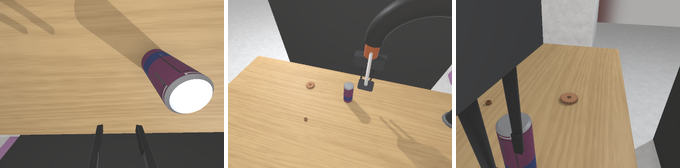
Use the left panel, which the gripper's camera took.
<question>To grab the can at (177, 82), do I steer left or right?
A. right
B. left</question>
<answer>A.</answer>
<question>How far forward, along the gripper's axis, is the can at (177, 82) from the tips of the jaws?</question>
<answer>1.0 centimetres</answer>
